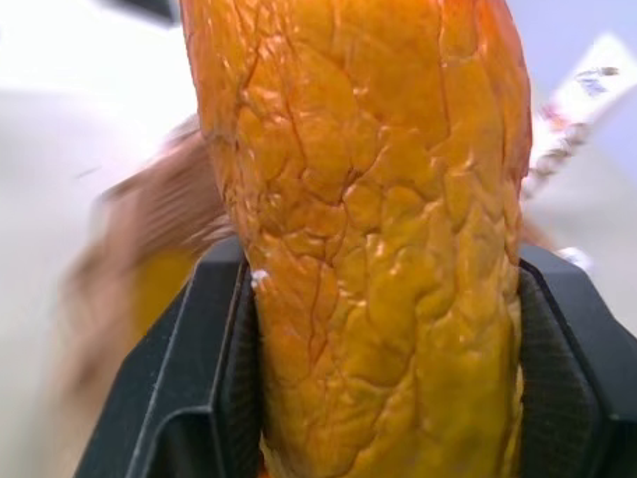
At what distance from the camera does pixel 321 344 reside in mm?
66

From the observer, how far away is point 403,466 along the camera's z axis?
0.067 meters

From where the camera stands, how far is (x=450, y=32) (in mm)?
63

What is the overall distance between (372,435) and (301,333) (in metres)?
0.015

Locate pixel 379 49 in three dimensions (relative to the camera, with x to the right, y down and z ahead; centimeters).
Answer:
(0.7, -2.1, 6.2)

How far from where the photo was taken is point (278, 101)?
64 mm

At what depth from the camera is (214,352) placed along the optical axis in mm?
62

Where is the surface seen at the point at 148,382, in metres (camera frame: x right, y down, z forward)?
(-0.018, 0.015, 0.060)

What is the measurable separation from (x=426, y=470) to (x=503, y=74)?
49mm

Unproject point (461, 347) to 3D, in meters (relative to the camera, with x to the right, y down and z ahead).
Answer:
(0.017, 0.013, 0.065)

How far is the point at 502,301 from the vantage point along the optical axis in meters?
0.068

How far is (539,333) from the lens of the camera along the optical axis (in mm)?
68

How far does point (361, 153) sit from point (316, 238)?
0.011 meters

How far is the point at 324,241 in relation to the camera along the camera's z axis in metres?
0.064

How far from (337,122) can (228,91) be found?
15 millimetres

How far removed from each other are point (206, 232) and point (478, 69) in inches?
5.57

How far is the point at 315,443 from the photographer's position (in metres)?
0.069

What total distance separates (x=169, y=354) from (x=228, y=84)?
0.108 feet
